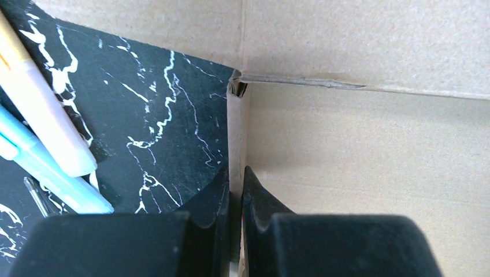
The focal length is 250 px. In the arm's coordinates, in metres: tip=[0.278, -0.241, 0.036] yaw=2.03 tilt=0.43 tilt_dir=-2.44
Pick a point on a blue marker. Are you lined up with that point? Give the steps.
Blue marker: at (22, 149)
Spot straight below the gripper: (239, 157)
Gap right in the image ≈ -0.145 m
Gap up in the image ≈ 0.002 m
Image right, in the arm's axes = (cos(yaw), sin(yaw)) = (cos(2.03), sin(2.03)) = (-0.443, 0.896)
Image up, in the arm's axes = (-sin(yaw), cos(yaw)) = (-0.896, -0.443)
Move = gap right × image right + gap up × image up = -0.145 × (-0.443, 0.896) + 0.002 × (-0.896, -0.443) = (0.062, -0.131) m
New position = tip + move = (0.278, -0.241) + (0.062, -0.131) = (0.340, -0.372) m
Length of the move = √(0.062² + (-0.131)²) = 0.145 m
Lined up (within 0.02 m)? 0.145 ≥ 0.02, so no
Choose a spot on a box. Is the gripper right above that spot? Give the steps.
Box: at (359, 149)
Spot straight below the gripper: (239, 157)
Gap right in the image ≈ 0.072 m
Gap up in the image ≈ 0.012 m
Image right, in the arm's axes = (cos(yaw), sin(yaw)) = (cos(2.03), sin(2.03)) = (-0.443, 0.896)
Image up, in the arm's axes = (-sin(yaw), cos(yaw)) = (-0.896, -0.443)
Move = gap right × image right + gap up × image up = 0.072 × (-0.443, 0.896) + 0.012 × (-0.896, -0.443) = (-0.043, 0.059) m
New position = tip + move = (0.278, -0.241) + (-0.043, 0.059) = (0.235, -0.182) m
Length of the move = √((-0.043)² + 0.059²) = 0.073 m
Lined up (within 0.02 m)? 0.073 ≥ 0.02, so no
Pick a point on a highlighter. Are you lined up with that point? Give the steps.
Highlighter: at (24, 85)
Spot straight below the gripper: (239, 157)
Gap right in the image ≈ -0.124 m
Gap up in the image ≈ 0.047 m
Image right, in the arm's axes = (cos(yaw), sin(yaw)) = (cos(2.03), sin(2.03)) = (-0.443, 0.896)
Image up, in the arm's axes = (-sin(yaw), cos(yaw)) = (-0.896, -0.443)
Move = gap right × image right + gap up × image up = -0.124 × (-0.443, 0.896) + 0.047 × (-0.896, -0.443) = (0.013, -0.132) m
New position = tip + move = (0.278, -0.241) + (0.013, -0.132) = (0.291, -0.373) m
Length of the move = √(0.013² + (-0.132)²) = 0.133 m
Lined up (within 0.02 m)? 0.133 ≥ 0.02, so no
